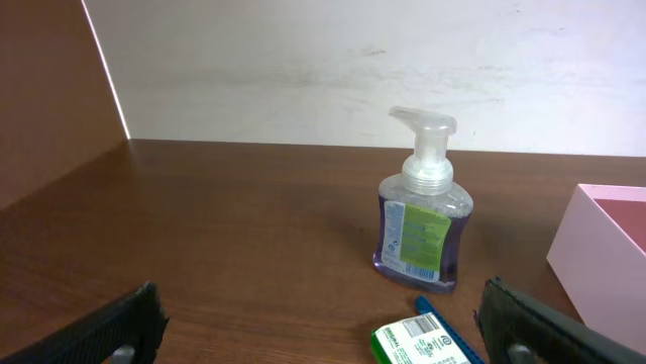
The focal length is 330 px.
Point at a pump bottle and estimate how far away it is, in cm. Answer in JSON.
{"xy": [425, 202], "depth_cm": 27.2}
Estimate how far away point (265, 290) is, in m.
0.321
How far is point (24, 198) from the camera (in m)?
0.504
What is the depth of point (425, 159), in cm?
26.8
